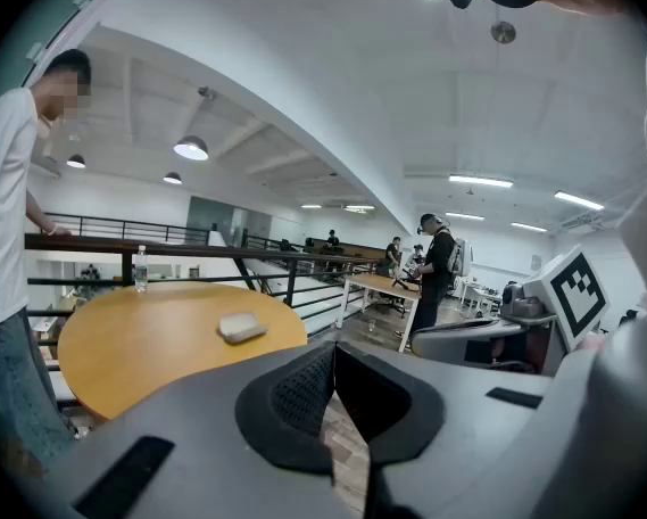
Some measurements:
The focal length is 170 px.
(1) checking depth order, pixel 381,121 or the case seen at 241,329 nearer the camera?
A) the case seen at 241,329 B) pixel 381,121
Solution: A)
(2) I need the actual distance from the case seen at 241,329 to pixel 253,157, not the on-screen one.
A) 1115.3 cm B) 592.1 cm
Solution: B)
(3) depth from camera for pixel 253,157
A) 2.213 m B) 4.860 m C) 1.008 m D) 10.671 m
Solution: B)
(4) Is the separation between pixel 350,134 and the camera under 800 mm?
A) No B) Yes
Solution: A)
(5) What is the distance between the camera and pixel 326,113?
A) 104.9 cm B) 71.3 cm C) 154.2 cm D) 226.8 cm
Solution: C)
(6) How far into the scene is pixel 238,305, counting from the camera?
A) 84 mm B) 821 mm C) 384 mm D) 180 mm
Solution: B)
